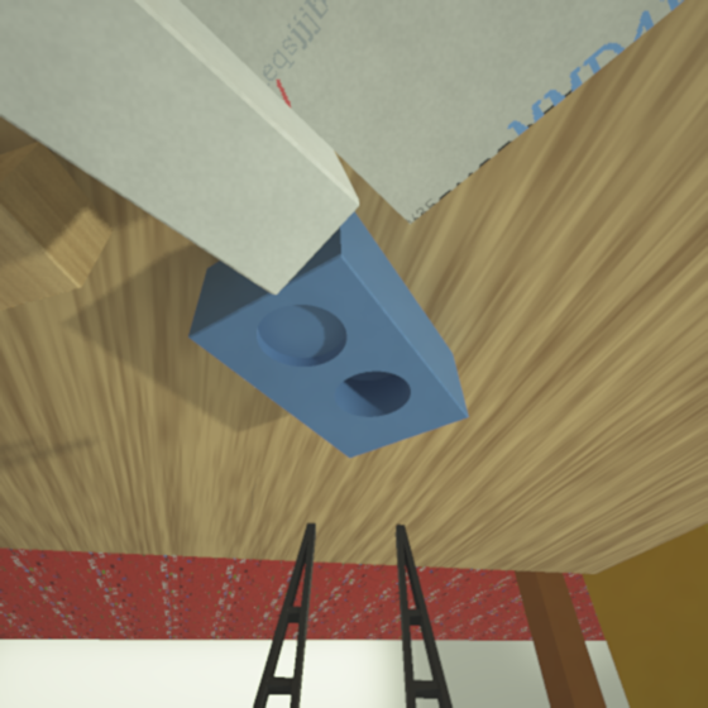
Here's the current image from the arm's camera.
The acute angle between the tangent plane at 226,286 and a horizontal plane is 90 degrees.
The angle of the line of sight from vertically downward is 48 degrees.
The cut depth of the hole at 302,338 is 4 mm.
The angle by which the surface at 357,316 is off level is 0 degrees.
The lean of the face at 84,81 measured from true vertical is 79 degrees.
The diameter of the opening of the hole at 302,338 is 27 mm.
